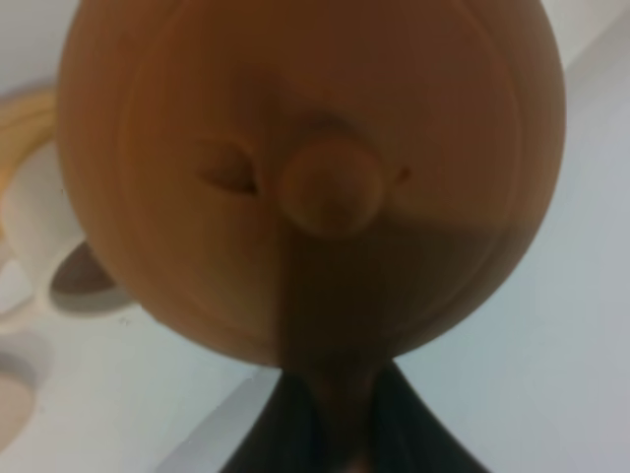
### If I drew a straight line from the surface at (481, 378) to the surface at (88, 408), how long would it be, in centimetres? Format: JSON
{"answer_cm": 27.9}

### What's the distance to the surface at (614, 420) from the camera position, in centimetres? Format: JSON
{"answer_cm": 42.2}

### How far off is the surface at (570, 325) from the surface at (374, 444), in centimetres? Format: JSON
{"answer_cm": 36.5}

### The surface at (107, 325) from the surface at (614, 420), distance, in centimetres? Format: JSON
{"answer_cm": 34.8}

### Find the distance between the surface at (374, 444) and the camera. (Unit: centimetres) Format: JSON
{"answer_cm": 10.4}

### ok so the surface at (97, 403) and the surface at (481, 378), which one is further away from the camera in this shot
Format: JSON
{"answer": "surface at (481, 378)"}

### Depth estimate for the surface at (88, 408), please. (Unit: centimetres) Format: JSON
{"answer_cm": 36.7}

